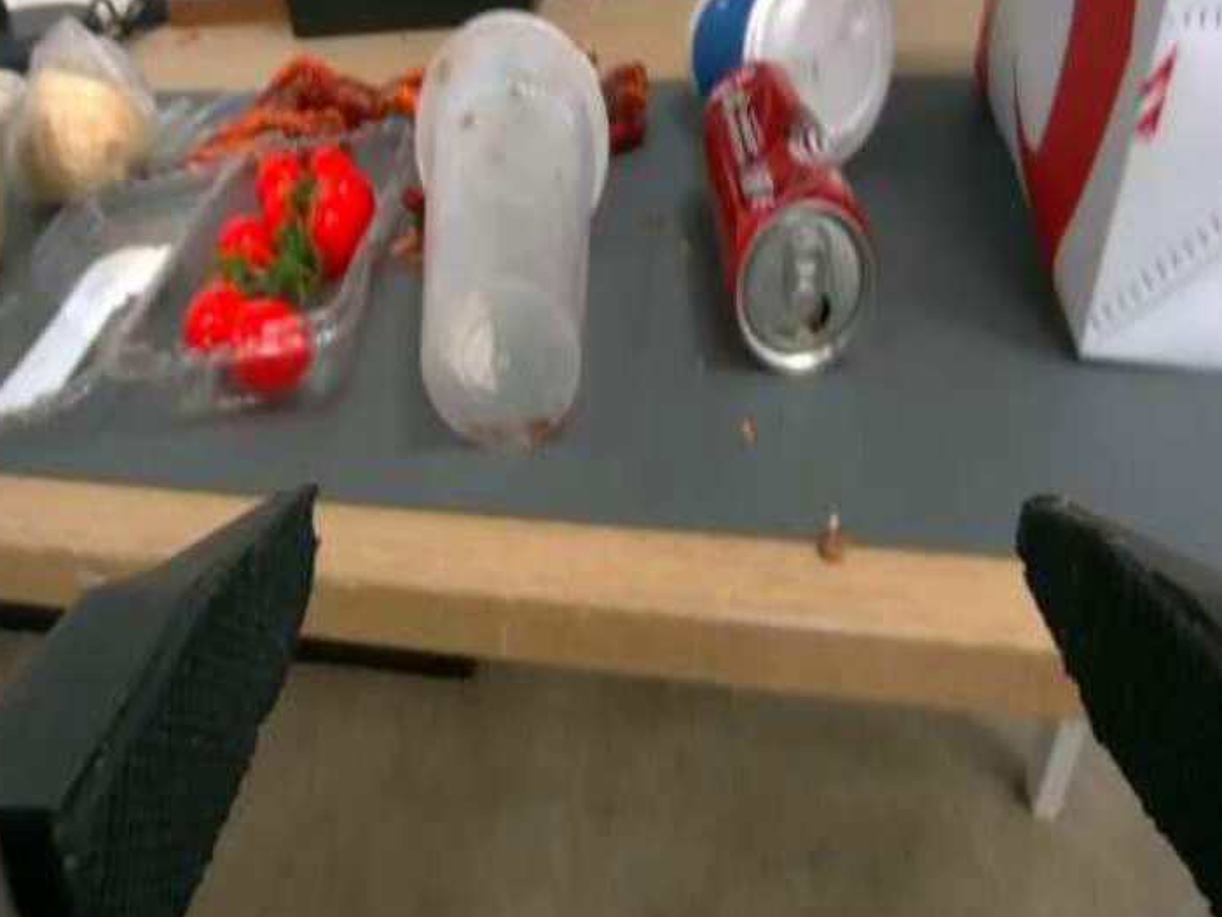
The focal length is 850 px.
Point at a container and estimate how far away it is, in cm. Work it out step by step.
Pixel: (512, 121)
Endpoints: (426, 228), (589, 228)
Size in the image = 589 - 426 = 163 px
Actual size ≈ 6.3 cm
Distance from the camera = focal length × actual size / size in the image = 850 × 6.3 / 163 = 32.9 cm
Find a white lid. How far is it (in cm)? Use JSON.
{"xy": [819, 21], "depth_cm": 44.1}
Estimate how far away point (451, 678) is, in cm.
129.8
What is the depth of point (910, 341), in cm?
35.4
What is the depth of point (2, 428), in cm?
34.4
